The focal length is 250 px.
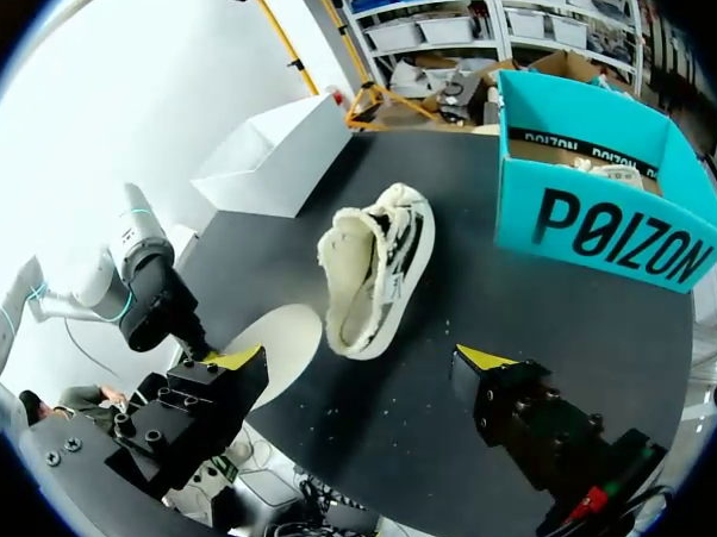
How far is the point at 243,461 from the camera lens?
0.959 meters

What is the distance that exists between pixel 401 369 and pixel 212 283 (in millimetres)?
470

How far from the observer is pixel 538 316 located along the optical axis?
248 millimetres

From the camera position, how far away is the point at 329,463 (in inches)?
9.97

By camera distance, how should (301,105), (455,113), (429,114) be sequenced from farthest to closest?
(429,114) → (455,113) → (301,105)

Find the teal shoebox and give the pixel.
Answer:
(599, 223)

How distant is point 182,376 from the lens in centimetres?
6.3

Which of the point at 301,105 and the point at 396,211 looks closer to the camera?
the point at 396,211

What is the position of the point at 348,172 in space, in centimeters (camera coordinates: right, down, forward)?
(-2.3, -21.2, 52.6)

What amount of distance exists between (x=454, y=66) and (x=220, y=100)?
1.926 m

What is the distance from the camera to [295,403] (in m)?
0.314

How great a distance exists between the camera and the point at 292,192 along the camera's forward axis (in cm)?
49.4

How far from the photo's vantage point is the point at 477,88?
1218 millimetres

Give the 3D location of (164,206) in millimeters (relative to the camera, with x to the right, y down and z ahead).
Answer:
(-1170, -365, 1156)

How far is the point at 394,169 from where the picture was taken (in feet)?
1.558

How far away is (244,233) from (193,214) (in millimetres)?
1127

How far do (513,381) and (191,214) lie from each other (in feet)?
5.673

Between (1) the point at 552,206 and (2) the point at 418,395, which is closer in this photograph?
(1) the point at 552,206
